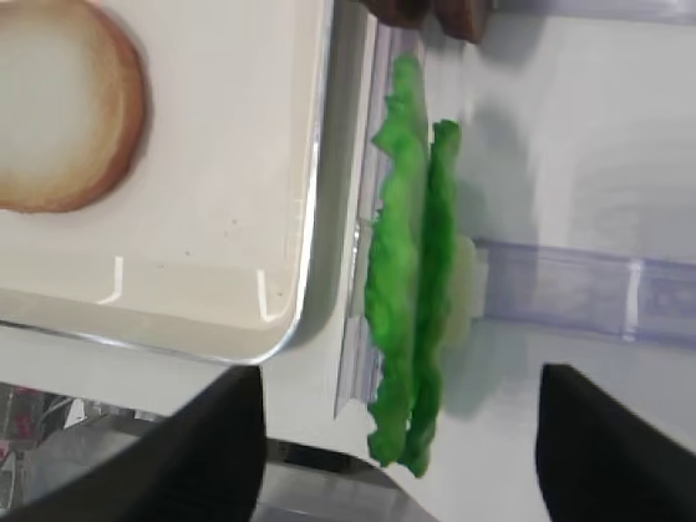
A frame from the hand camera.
The left/right gap between the gripper fingers and the lettuce at pixel (x=411, y=268) measures 3 mm to the right.
Aligning the fingers with the lettuce at pixel (x=411, y=268), as seen in the wrist camera, takes a vertical move of 20 mm up.
The forward distance from the fingertips along the gripper's axis to the lettuce at pixel (x=411, y=268) is 25 mm.
